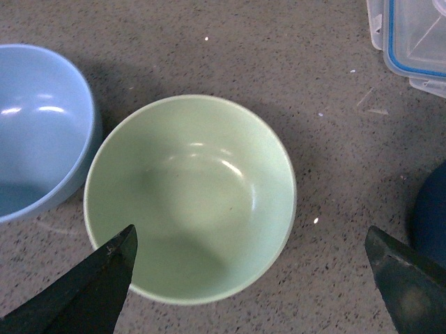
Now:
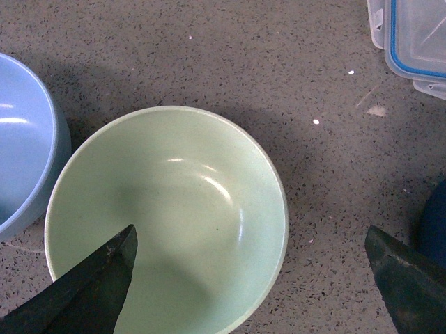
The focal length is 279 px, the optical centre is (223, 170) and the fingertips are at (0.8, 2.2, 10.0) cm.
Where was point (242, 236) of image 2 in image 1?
[254, 214]
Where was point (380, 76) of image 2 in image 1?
[379, 74]
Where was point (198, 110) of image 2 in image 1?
[216, 98]
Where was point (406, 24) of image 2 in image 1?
[402, 27]
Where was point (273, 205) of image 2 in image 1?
[283, 182]
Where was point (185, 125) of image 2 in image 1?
[203, 113]
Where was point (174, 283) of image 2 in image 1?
[192, 254]
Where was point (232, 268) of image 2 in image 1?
[244, 241]
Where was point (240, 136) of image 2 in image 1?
[254, 122]
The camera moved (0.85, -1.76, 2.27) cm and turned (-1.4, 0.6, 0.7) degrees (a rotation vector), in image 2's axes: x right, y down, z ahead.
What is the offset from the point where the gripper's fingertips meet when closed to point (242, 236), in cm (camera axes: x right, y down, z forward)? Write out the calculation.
Same point in image 1: (254, 214)
Lens distortion: small
Corrected for the turn = (254, 214) rotated by (1.4, -0.6, -0.7) degrees = (251, 207)
Parallax in y = 207 - 236 = -29 px
Pixels from centre = 207 - 170 = 37 px
Depth = (focal length * move down - pixels from centre * move ahead) / parallax = (279 * (-1.76) - 37 * 2.27) / (-29) = (-491.04 - 83.99) / (-29) = -575.03 / (-29) = 19.8 cm
Right of the camera = (x - centre x) * depth / focal length = (242 - 223) * 19.8 / 279 = 1.3 cm
Down from the camera = (y - centre y) * depth / focal length = (236 - 170) * 19.8 / 279 = 4.7 cm
From the fingertips = (right, down, depth) - fingertips = (1.3, 4.7, 19.8) - (0.8, 2.2, 10.0) = (0.5, 2.5, 9.8) cm
Would the fingertips close on that exact spot? no
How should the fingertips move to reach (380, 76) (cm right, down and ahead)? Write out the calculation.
Same point in image 1: (379, 74)
Lens distortion: small
Corrected for the turn = (379, 74) rotated by (1.4, -0.6, -0.7) degrees = (375, 65)
Parallax in y = 65 - 76 = -11 px
Pixels from centre = 65 - 170 = -105 px
Depth = (focal length * move down - pixels from centre * move ahead) / parallax = (279 * (-1.76) - (-105) * 2.27) / (-11) = (-491.04 - (-238.35)) / (-11) = -252.69 / (-11) = 23.0 cm
Right of the camera ≈ 13.2 cm
Down from the camera ≈ -7.9 cm
From the fingertips = (right, down, depth) - fingertips = (13.2, -7.9, 23.0) - (0.8, 2.2, 10.0) = (12.4, -10.1, 13.0) cm
Would the fingertips close on that exact spot? no
